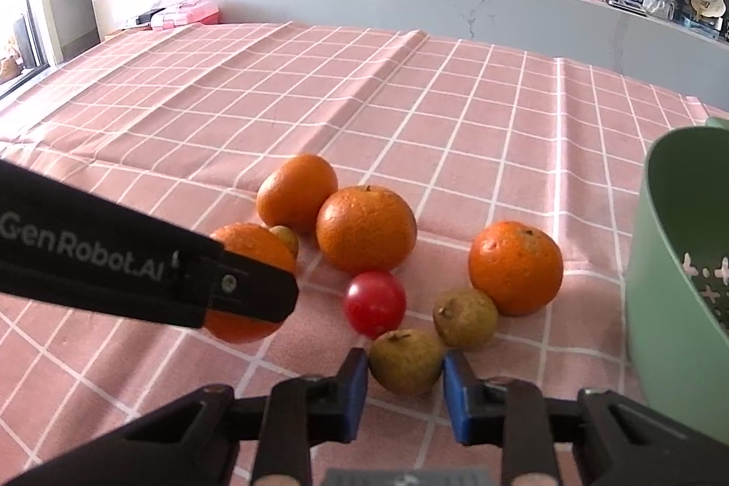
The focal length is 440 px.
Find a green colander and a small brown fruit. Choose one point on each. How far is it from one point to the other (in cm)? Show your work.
Green colander: pixel (707, 272), depth ~ 21.6 cm
Small brown fruit: pixel (408, 360), depth ~ 13.7 cm
Gap in the image plane ~ 17.8 cm
Depth gap = 21.6 - 13.7 = 7.9 cm
Total distance = sqrt(gap in the image plane**2 + depth gap**2) = sqrt(17.8**2 + 7.9**2) = 19.5 cm
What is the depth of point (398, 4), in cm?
147.8
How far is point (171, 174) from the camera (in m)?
0.27
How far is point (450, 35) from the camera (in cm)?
151.1
